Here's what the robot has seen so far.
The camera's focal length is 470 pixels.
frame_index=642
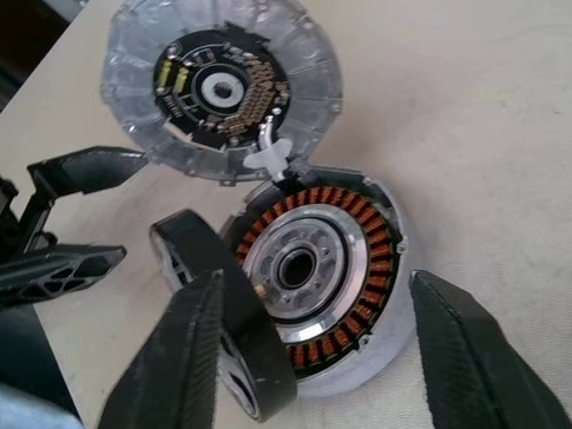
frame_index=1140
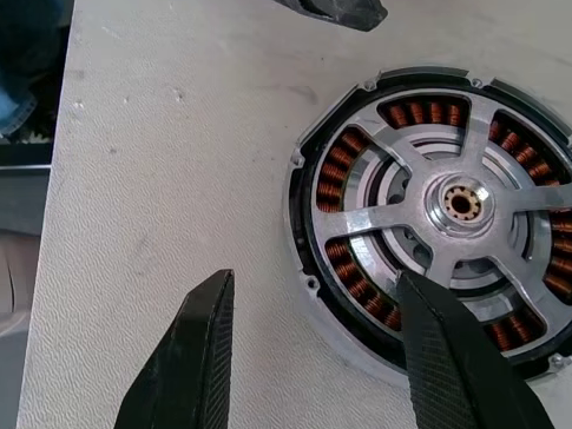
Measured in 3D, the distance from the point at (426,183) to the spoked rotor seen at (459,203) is 1.1 cm.
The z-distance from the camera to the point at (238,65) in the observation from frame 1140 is 17.0 cm.
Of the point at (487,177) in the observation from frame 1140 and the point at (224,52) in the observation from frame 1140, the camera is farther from the point at (224,52) in the observation from frame 1140.
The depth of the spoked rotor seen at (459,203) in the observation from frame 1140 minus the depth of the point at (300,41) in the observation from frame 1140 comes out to -4.7 cm.
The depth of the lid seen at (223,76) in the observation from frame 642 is 16.6 cm.
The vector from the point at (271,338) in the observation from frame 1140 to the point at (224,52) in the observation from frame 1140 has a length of 10.4 cm.
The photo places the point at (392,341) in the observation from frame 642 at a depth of 16.2 cm.
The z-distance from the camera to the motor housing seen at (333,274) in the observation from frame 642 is 16.6 cm.
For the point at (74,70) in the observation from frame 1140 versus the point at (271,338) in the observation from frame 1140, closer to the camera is the point at (271,338) in the observation from frame 1140.
